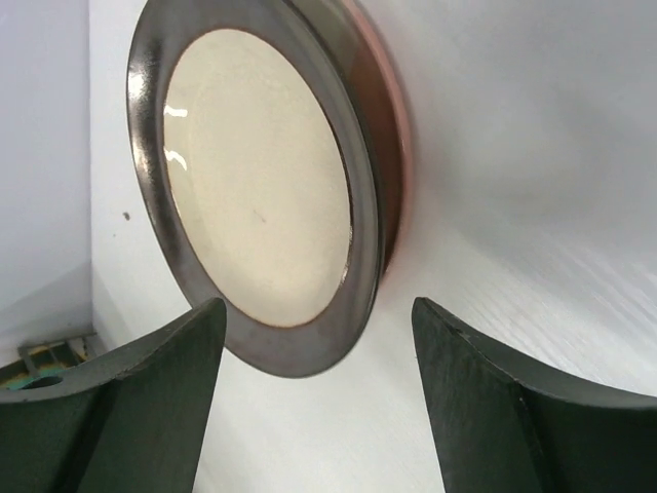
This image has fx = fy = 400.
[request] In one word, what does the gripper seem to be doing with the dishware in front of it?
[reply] Grasping
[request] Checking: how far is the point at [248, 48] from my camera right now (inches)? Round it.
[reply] 8 inches
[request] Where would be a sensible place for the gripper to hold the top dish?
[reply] By its rim
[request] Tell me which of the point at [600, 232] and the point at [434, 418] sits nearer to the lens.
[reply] the point at [434, 418]
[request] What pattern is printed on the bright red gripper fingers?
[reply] The gripper fingers are not bright red but plain black or dark grey, with no printed pattern.
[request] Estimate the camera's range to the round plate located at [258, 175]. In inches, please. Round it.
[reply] 9 inches
